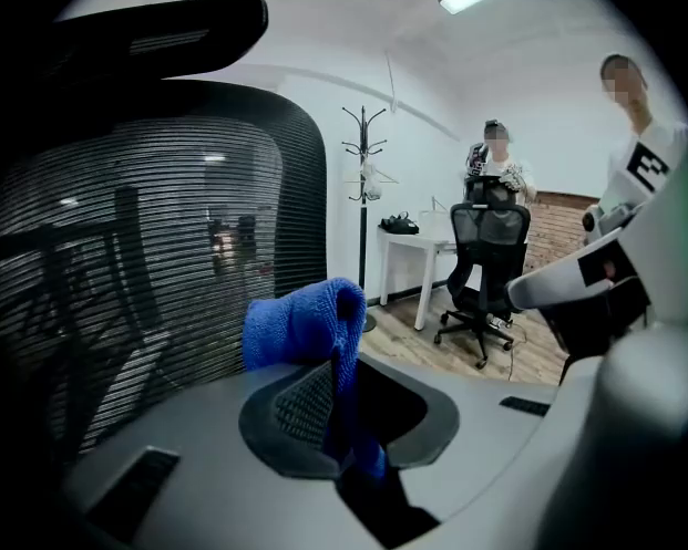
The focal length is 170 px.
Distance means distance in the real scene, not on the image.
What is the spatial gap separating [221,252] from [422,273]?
6.852 ft

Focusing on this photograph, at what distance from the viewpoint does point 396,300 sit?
5.964 feet

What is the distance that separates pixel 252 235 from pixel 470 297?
3.974 ft

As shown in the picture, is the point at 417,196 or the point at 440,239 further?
the point at 417,196

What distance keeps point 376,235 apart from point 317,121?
3.557 ft

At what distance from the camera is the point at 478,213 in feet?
2.43

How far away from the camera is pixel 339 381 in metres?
0.09

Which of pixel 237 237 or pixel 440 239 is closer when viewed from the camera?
pixel 237 237

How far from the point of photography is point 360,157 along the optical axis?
1041mm

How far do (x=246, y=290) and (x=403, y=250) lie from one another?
1720mm

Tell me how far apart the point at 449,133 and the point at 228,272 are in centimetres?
275.7

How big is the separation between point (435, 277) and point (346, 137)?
1.87m

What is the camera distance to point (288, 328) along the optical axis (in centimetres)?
8.9

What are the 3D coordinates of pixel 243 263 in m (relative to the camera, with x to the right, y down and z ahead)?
(-0.079, -0.009, 0.120)

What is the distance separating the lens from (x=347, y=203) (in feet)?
4.29

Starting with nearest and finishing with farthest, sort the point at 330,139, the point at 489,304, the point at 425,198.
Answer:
the point at 489,304 → the point at 330,139 → the point at 425,198

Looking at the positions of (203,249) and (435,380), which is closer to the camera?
(435,380)

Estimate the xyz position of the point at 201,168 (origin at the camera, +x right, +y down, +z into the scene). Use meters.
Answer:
(-0.107, -0.080, 0.089)

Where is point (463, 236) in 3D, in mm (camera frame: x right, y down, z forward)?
(722, -234, 876)

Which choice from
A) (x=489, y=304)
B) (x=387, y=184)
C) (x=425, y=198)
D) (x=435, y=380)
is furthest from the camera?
(x=425, y=198)

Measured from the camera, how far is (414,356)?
41.53 inches

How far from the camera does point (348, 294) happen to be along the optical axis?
102 millimetres

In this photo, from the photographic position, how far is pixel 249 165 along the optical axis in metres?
0.12
